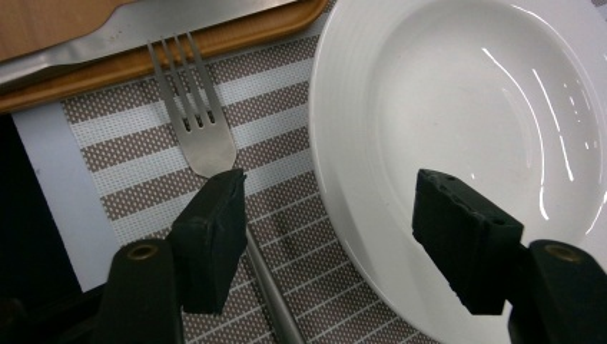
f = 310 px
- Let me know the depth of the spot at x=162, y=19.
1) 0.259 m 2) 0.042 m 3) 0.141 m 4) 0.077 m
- 3)
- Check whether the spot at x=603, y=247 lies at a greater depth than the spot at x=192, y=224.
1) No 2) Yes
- 2)
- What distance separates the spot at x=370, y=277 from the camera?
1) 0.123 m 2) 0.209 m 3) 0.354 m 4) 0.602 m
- 1)
